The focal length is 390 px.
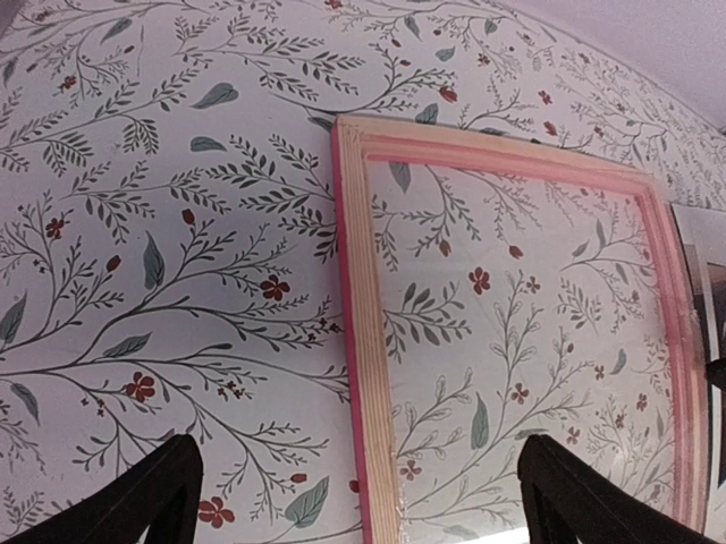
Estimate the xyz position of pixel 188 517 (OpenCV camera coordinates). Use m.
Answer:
(-0.045, 0.067, 0.081)

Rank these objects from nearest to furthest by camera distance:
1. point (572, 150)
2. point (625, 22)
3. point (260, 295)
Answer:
point (260, 295) < point (572, 150) < point (625, 22)

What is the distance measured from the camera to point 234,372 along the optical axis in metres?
0.187

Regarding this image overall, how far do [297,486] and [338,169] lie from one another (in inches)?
6.90

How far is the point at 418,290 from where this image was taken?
226mm

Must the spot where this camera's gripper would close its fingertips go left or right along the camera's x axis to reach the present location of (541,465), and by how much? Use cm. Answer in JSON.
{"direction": "right", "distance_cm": 4.6}

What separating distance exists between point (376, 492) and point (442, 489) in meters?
0.052

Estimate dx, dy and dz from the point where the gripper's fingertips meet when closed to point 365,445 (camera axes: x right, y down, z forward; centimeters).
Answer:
(0.3, 3.6, 8.3)

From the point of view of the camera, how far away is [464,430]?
0.211m

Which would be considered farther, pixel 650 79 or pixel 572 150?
pixel 650 79

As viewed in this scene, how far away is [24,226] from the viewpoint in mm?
170

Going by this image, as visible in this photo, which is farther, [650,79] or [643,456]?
[650,79]

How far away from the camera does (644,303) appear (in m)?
0.284

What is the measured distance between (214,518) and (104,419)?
7.7cm

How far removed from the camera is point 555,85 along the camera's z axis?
329 mm

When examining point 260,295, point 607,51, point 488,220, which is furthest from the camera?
point 607,51

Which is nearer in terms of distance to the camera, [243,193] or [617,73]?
[243,193]

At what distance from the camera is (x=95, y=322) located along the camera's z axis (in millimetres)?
172

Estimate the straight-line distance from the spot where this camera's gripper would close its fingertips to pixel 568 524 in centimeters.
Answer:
5.6

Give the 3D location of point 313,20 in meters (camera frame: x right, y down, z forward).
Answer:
(-0.037, -0.197, 0.266)

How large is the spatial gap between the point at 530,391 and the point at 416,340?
3.53 inches

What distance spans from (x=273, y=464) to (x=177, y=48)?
0.279 meters

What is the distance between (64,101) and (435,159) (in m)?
0.261

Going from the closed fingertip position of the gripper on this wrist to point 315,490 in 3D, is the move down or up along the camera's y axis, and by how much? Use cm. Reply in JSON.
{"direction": "down", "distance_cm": 6.6}

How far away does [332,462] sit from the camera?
18.7 centimetres

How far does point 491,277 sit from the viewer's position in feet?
0.797

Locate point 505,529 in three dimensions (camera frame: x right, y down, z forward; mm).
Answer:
(95, 171, 199)
